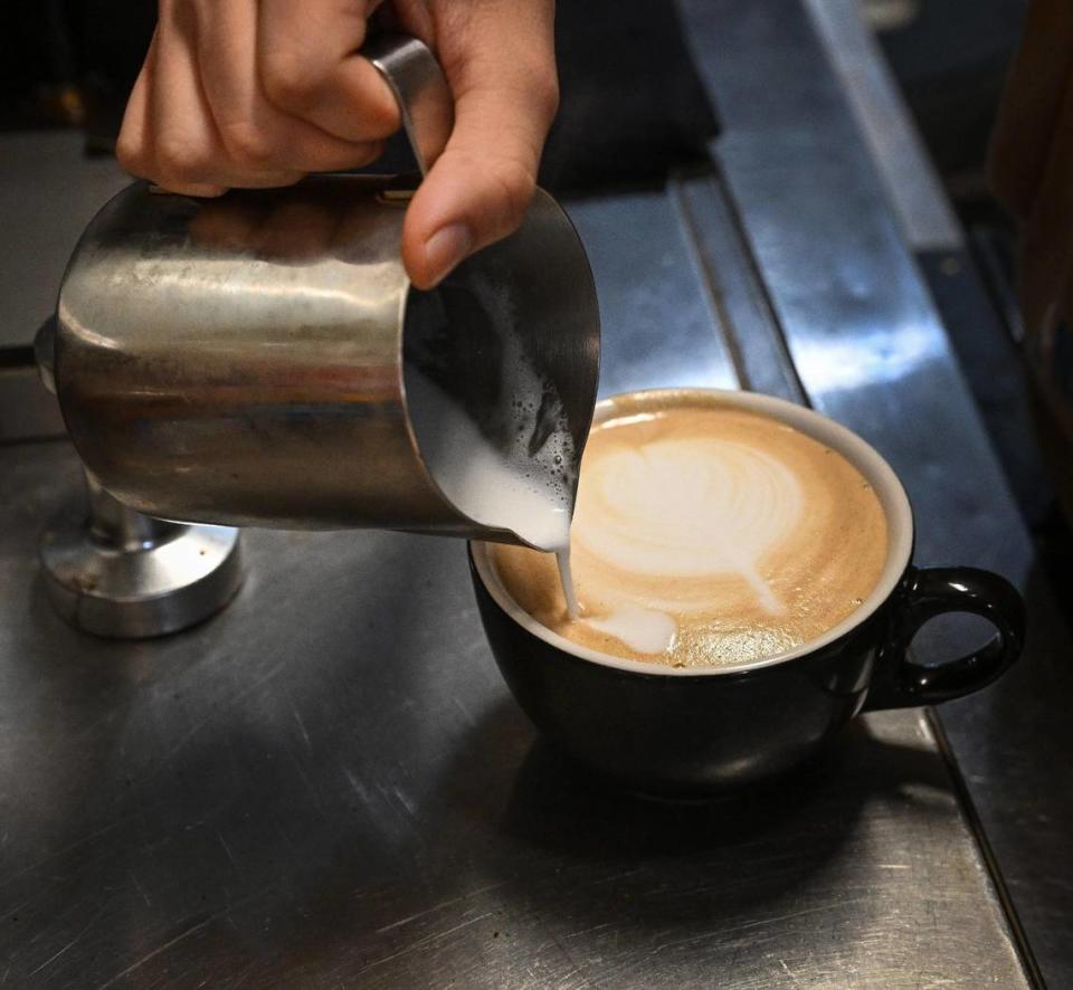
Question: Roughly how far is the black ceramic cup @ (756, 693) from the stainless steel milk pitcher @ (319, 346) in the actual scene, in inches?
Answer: 5.1 in

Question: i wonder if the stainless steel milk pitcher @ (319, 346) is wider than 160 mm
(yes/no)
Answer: no

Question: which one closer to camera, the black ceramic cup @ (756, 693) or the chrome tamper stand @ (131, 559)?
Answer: the black ceramic cup

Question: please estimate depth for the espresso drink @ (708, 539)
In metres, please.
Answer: 0.543 m

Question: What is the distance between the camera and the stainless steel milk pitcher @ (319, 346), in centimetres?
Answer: 44.5 cm

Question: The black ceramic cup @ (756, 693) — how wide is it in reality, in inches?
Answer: 4.7 in

